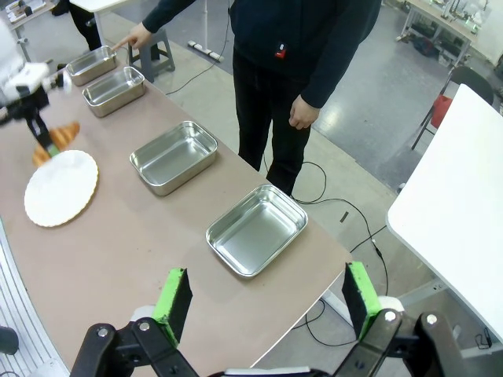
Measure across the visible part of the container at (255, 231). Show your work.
Physical span ~ 18.2 cm
Edge pixels: (224, 260), (288, 197)
Span in the image = sqrt((288 - 224)**2 + (260 - 197)**2) = 90 px
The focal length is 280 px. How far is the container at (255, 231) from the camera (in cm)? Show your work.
Depth = focal length * physical span / span in the image = 280 * 18.2 / 90 = 56.6 cm
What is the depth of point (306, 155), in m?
1.90
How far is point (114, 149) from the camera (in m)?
0.68
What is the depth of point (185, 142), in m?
0.70
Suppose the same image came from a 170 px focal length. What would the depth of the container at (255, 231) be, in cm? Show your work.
Depth = focal length * physical span / span in the image = 170 * 18.2 / 90 = 34.4 cm
